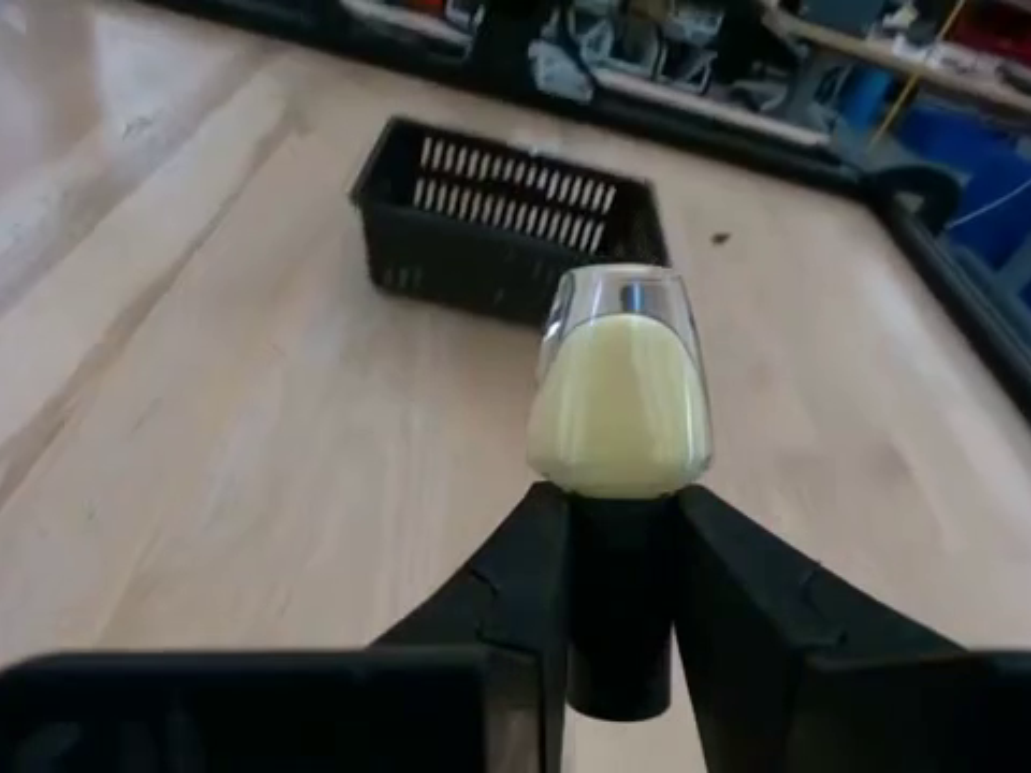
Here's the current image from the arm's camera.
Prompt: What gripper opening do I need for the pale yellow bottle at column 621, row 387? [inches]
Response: 0.9 inches wide.

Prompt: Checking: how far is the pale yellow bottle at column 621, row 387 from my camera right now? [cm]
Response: 9.0 centimeters or so.

